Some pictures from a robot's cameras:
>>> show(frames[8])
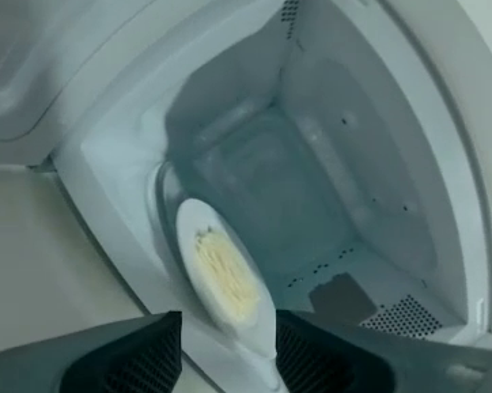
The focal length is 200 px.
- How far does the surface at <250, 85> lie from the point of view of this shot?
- The surface at <250, 85> sits about 24.7 cm away.
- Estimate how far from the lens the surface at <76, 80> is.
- I'd say 8.1 cm.
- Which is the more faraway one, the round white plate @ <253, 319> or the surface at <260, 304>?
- Looks like the surface at <260, 304>.
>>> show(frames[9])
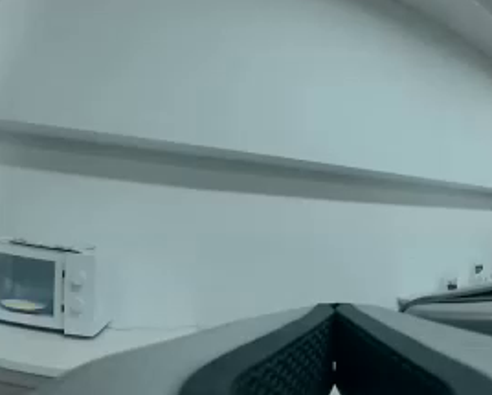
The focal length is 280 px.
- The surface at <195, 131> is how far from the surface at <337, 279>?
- 102.2 cm or so.
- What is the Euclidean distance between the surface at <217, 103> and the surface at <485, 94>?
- Best guess: 254.3 cm.
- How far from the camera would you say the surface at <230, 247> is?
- Approximately 134.0 cm.
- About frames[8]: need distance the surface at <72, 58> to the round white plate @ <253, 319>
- They're about 22.0 cm apart.
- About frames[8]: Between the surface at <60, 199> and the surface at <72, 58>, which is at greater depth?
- Farther: the surface at <60, 199>
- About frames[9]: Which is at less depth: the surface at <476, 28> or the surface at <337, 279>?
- Looks like the surface at <337, 279>.
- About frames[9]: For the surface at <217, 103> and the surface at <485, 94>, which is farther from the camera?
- The surface at <485, 94>.
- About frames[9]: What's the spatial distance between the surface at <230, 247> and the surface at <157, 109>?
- Estimated: 69.7 cm.
